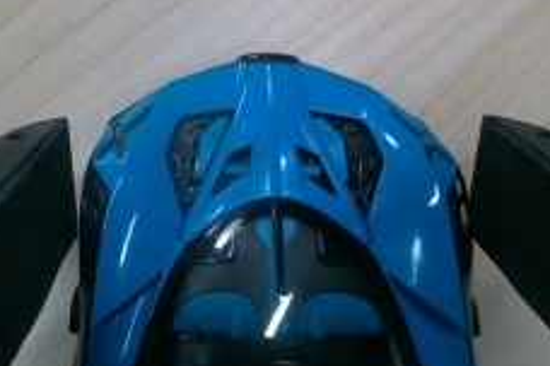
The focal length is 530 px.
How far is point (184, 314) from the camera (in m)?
0.072
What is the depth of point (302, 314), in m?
0.071
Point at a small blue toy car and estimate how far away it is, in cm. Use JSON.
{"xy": [276, 239], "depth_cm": 7.5}
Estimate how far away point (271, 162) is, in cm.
8.0
